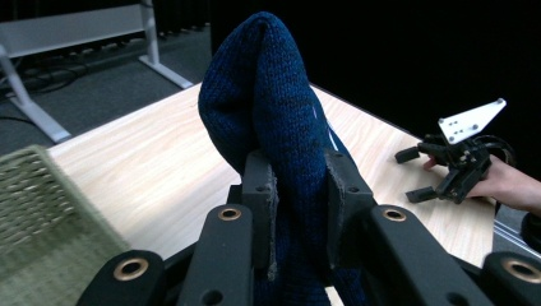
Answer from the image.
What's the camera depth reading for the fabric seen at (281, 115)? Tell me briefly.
Looks like 3.5 in.
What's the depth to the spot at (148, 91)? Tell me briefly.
66.8 in.
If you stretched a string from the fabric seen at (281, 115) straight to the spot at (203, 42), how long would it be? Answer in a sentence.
That's roughly 97.8 in.
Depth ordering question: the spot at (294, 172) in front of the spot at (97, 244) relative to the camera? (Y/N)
Y.
